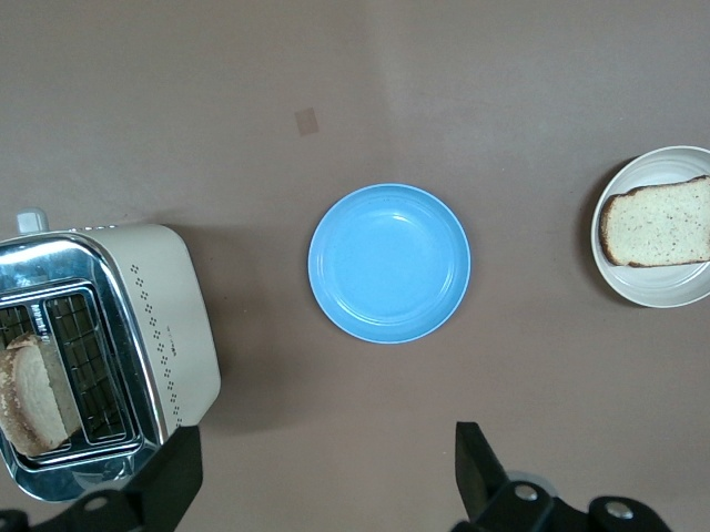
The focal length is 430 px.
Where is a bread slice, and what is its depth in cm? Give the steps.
Location: (651, 226)
Endpoints: (652, 186), (659, 265)
Size in the image = sqrt((659 - 652)**2 + (265 - 186)**2) = 79 px
Real size ~ 9.8 cm
Distance from the camera = focal length * real size / size in the image = 430 * 9.8 / 79 = 53.3 cm
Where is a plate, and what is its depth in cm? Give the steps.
Location: (391, 254)
Endpoints: (308, 263), (470, 263)
Size in the image = 470 - 308 = 162 px
Real size ~ 20.0 cm
Distance from the camera = focal length * real size / size in the image = 430 * 20.0 / 162 = 53.1 cm
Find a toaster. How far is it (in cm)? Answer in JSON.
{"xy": [114, 296], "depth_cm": 37.0}
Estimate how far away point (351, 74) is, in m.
0.516
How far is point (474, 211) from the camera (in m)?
0.541
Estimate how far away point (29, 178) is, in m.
0.532
